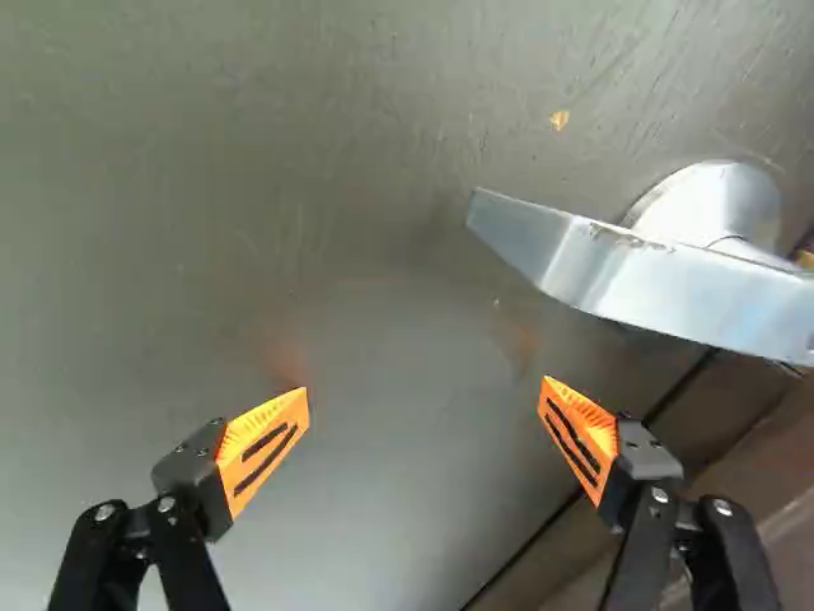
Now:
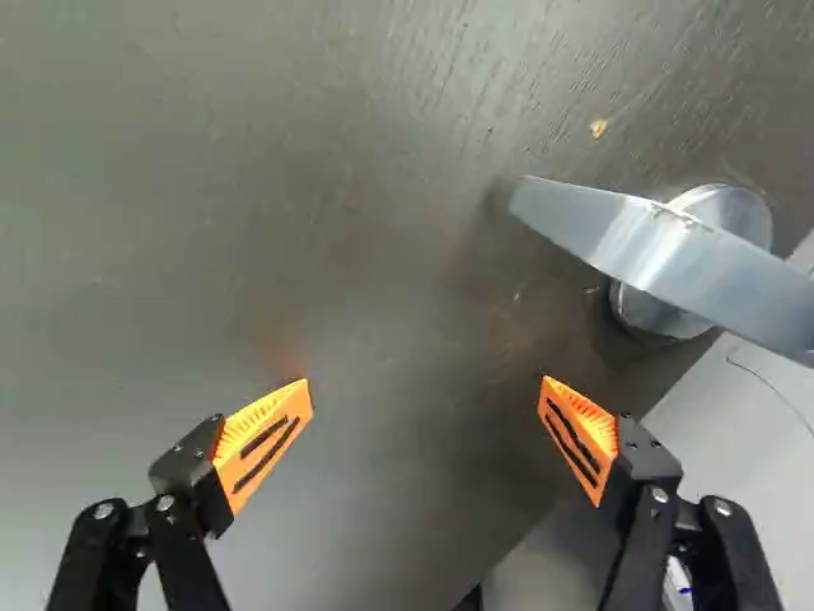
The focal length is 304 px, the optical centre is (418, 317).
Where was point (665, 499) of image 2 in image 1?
on the gripper
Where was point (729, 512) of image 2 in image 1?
on the gripper
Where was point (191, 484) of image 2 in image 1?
on the gripper
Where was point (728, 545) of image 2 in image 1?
on the gripper
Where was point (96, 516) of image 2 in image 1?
on the gripper
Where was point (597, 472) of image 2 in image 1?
on the gripper
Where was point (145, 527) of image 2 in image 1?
on the gripper
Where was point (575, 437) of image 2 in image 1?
on the gripper
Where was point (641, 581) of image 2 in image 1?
on the gripper
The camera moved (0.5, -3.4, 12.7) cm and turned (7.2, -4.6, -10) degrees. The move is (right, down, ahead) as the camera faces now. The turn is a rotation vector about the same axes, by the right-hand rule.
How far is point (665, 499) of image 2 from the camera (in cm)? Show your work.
Match in image 1: it moves with the camera, so can't triangulate
Depth ~ 10.6 cm
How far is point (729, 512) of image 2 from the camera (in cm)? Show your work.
Match in image 1: it moves with the camera, so can't triangulate
Depth ~ 9.6 cm
